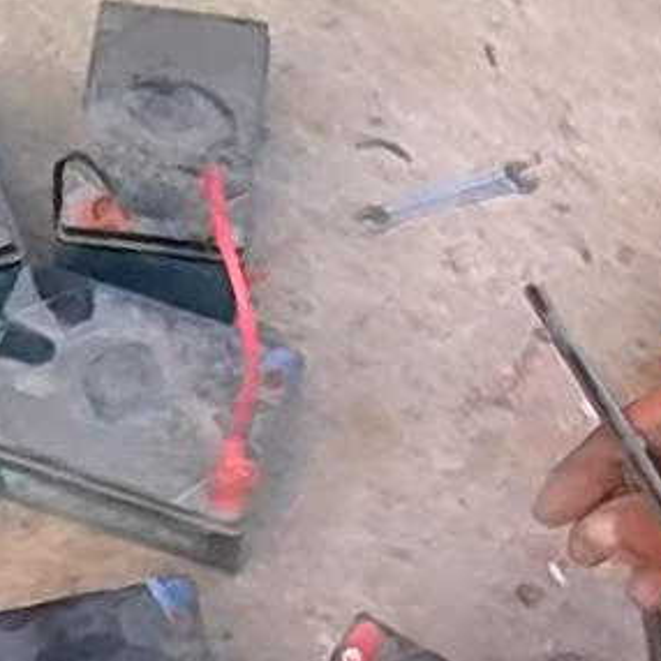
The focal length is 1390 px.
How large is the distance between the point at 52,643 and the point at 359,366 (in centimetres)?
26.3

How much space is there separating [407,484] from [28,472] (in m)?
0.213

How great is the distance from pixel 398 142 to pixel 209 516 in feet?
1.043

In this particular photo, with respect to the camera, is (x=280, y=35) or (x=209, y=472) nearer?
(x=209, y=472)

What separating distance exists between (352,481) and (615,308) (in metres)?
0.203

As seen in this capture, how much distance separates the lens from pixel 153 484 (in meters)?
0.671

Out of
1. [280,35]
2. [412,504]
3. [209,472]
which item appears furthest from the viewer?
[280,35]

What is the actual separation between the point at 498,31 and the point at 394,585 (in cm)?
39.7

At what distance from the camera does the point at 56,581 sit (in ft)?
2.449

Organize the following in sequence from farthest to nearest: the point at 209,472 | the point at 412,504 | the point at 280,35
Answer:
the point at 280,35 → the point at 412,504 → the point at 209,472

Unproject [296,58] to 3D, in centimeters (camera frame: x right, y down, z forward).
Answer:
(-2.2, -17.7, 90.9)

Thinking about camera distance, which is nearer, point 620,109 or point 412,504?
point 412,504

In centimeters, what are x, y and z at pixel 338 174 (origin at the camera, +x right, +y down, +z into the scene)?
(0.5, -9.8, 87.0)

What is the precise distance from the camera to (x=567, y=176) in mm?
892

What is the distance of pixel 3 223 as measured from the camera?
730 mm

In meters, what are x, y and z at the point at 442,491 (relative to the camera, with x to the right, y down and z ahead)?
(0.063, 0.090, 0.783)

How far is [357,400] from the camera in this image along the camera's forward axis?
807 millimetres

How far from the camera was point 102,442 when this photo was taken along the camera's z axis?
26.57 inches

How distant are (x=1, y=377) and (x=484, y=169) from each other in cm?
34.9

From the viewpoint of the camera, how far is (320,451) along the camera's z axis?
786mm

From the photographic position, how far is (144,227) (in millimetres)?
728

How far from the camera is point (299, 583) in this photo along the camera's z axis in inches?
29.48
